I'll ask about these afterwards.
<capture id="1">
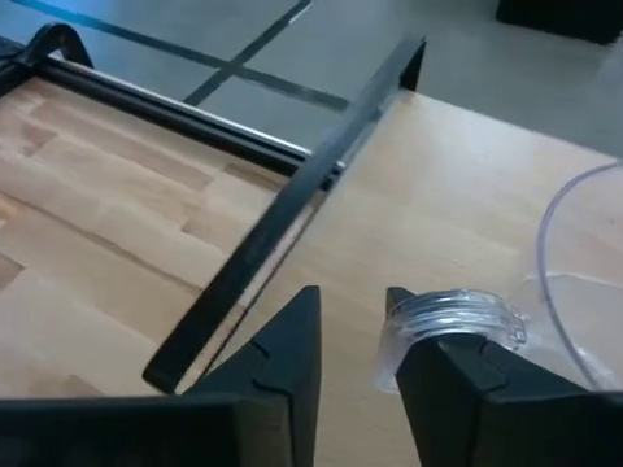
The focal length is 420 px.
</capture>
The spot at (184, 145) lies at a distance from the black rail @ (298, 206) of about 0.31 meters.
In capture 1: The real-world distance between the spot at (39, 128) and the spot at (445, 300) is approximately 0.49 meters.
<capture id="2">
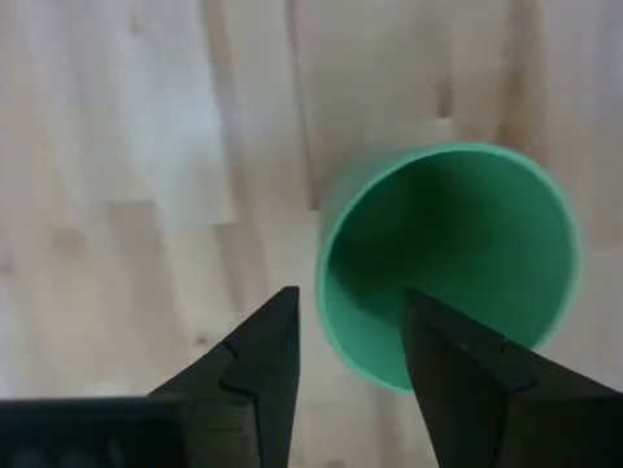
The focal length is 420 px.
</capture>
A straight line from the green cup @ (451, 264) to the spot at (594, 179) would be 0.13 meters long.
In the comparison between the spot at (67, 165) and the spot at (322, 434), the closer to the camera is the spot at (67, 165).
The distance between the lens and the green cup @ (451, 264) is 0.21 meters.
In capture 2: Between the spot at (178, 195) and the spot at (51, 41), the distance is 0.10 meters.
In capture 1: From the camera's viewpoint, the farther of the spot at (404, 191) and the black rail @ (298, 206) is the spot at (404, 191).
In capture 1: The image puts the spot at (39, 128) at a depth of 0.44 meters.
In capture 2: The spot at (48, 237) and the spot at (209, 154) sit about 0.10 meters from each other.
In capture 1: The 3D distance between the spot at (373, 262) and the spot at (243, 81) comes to 1.91 meters.
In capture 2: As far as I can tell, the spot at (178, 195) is 0.24 meters from the camera.
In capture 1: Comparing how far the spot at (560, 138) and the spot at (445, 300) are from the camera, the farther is the spot at (560, 138).
